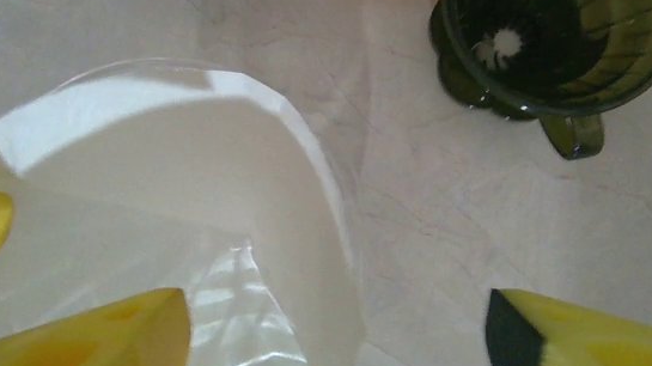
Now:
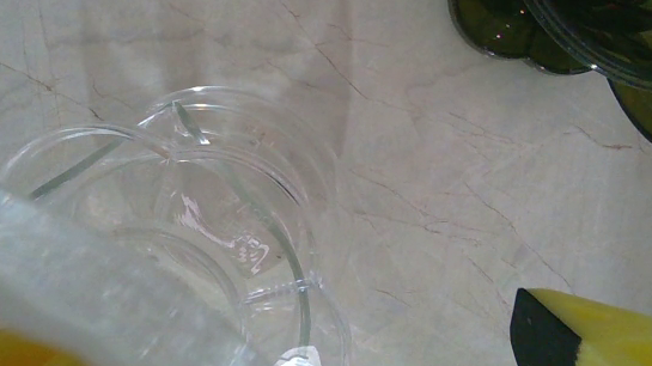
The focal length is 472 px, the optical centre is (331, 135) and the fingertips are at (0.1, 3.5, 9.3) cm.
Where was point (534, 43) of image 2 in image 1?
[496, 98]
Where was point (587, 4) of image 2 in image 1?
[533, 71]
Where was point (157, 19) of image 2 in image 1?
[242, 75]
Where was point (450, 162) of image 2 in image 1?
[439, 182]
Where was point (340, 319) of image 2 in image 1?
[355, 299]
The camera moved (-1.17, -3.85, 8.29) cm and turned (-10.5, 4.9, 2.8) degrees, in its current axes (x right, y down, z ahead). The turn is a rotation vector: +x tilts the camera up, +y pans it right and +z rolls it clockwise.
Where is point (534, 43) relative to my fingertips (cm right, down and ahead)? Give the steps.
Same point in image 1: (496, 98)
Lens distortion: small
With the camera's turn undone = (496, 98) rotated by (10.5, -4.9, -2.8) degrees = (452, 4)
Disparity in x = 452 − 534 = -82 px
Pixels from centre = 452 − 331 = 121 px
Depth = (focal length × move right − pixels from centre × move ahead) ÷ disparity = (472 × (-1.17) − 121 × 8.29) ÷ (-82) = (-552.24 − 1003.09) ÷ (-82) = -1555.33 ÷ (-82) = 19.0 cm
Right of the camera = (x − centre x) × depth ÷ focal length = (534 − 331) × 19.0 ÷ 472 = 8.2 cm
Down from the camera = (y − centre y) × depth ÷ focal length = (43 − 135) × 19.0 ÷ 472 = -3.7 cm
From the fingertips = (right, down, depth) − fingertips = (8.2, -3.7, 19.0) − (0.1, 3.5, 9.3) = (8.1, -7.2, 9.7) cm
Would the fingertips close on that exact spot? no
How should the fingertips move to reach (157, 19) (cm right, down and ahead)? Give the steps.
Same point in image 1: (242, 75)
Lens distortion: small
With the camera's turn undone = (242, 75) rotated by (10.5, -4.9, -2.8) degrees = (189, -12)
Disparity in x = 189 − 157 = 32 px
Pixels from centre = 189 − 331 = -142 px
Depth = (focal length × move right − pixels from centre × move ahead) ÷ disparity = (472 × (-1.17) − (-142) × 8.29) ÷ 32 = (-552.24 − (-1177.18)) ÷ 32 = 624.94 ÷ 32 = 19.5 cm
Right of the camera = (x − centre x) × depth ÷ focal length = (157 − 331) × 19.5 ÷ 472 = -7.2 cm
Down from the camera = (y − centre y) × depth ÷ focal length = (19 − 135) × 19.5 ÷ 472 = -4.8 cm
From the fingertips = (right, down, depth) − fingertips = (-7.2, -4.8, 19.5) − (0.1, 3.5, 9.3) = (-7.3, -8.3, 10.2) cm
Would the fingertips close on that exact spot? no
